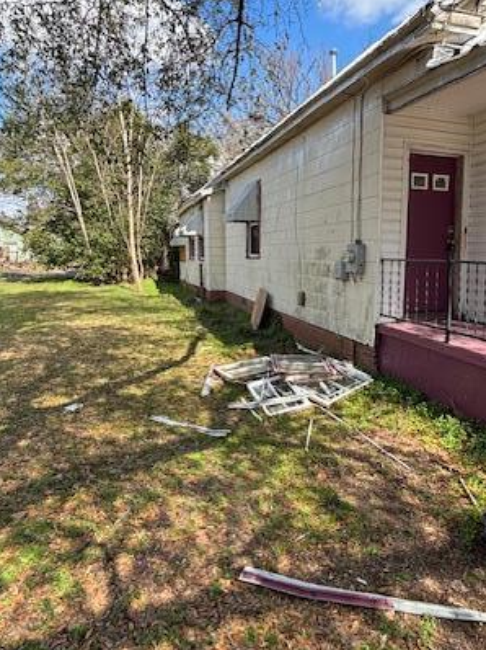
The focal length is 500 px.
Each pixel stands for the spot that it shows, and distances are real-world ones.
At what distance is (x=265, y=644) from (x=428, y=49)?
487 centimetres

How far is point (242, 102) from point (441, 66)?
1907mm

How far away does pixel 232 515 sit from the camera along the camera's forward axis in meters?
3.41

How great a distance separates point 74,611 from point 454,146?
591 centimetres

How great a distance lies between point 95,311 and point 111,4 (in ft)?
31.7

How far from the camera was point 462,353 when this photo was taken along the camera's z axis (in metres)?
4.55

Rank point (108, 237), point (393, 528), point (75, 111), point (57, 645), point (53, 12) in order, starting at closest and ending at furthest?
point (57, 645), point (393, 528), point (53, 12), point (75, 111), point (108, 237)

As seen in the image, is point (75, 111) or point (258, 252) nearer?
point (75, 111)

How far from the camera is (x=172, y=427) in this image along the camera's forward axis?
196 inches

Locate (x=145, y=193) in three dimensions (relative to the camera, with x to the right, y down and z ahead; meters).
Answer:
(-3.97, -5.43, 20.19)

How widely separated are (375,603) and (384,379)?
3.37 meters

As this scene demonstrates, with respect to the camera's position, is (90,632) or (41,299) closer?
(90,632)

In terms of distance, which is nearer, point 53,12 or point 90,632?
point 90,632

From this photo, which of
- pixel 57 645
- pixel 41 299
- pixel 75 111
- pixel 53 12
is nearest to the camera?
pixel 57 645

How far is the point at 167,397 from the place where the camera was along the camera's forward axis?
19.4 ft

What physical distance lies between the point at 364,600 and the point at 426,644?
0.34m

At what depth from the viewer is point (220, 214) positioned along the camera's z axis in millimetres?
14047

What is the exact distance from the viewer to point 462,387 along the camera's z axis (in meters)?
4.62

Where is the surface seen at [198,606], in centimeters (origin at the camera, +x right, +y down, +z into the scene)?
(-22, 137, 259)

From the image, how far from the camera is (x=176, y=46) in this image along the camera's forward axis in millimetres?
4442

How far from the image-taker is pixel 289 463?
416cm

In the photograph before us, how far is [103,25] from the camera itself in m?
4.26

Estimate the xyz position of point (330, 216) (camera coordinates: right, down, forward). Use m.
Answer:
(1.23, -1.55, 6.91)
